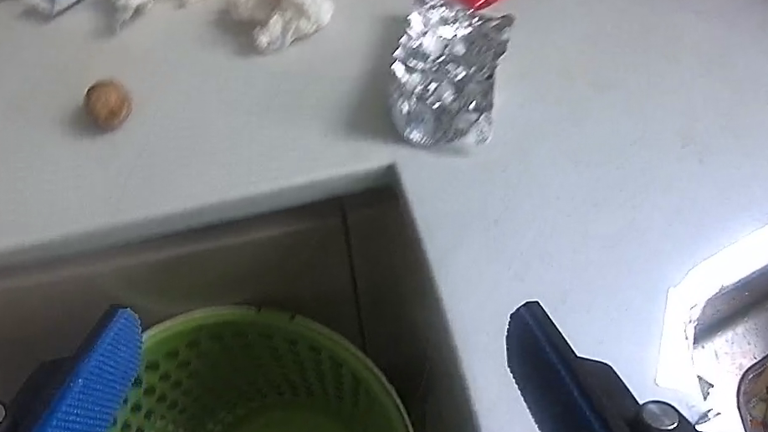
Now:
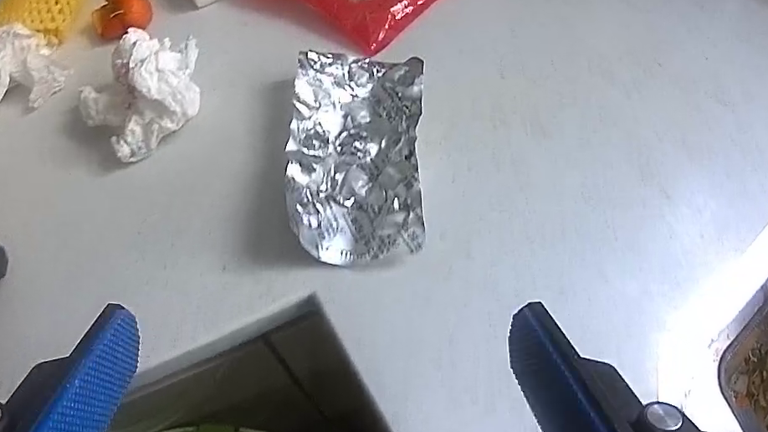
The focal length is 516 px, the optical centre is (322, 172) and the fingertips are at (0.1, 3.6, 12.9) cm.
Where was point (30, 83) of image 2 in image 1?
out of view
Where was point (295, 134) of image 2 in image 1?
[403, 46]
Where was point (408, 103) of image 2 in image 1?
[496, 44]
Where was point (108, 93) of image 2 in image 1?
out of view
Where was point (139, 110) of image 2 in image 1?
[282, 9]
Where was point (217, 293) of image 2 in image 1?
[317, 150]
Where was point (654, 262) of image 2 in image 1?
[682, 207]
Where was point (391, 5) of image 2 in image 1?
out of view
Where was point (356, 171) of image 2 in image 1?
[446, 85]
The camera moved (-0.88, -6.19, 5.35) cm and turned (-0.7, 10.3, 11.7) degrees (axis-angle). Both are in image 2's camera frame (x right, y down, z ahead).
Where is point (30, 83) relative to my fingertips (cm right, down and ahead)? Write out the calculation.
Same point in image 1: out of view, so can't triangulate
Estimated depth ~ 28.8 cm
Right of the camera ~ -18.6 cm
Down from the camera ~ -5.7 cm
From the fingertips = (right, down, depth) - fingertips = (-18.6, -5.7, 28.8) - (0.1, 3.6, 12.9) = (-18.7, -9.3, 15.9) cm
Between the fingers? no
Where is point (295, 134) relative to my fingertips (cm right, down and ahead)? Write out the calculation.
Same point in image 1: (403, 46)
Lens distortion: small
With the camera's turn undone = (403, 46) rotated by (0.7, -10.3, -11.7) degrees = (283, 36)
Parallax in y = 36 - 134 = -98 px
Pixels from centre = 36 - 172 = -136 px
Depth = (focal length * move down - pixels from centre * move ahead) / parallax = (516 * (-6.19) - (-136) * 5.35) / (-98) = (-3194.04 - (-727.6)) / (-98) = -2466.44 / (-98) = 25.2 cm
Right of the camera = (x - centre x) * depth / focal length = (295 - 322) * 25.2 / 516 = -1.3 cm
Down from the camera = (y - centre y) * depth / focal length = (134 - 172) * 25.2 / 516 = -1.9 cm
From the fingertips = (right, down, depth) - fingertips = (-1.3, -1.9, 25.2) - (0.1, 3.6, 12.9) = (-1.4, -5.5, 12.3) cm
Between the fingers? no
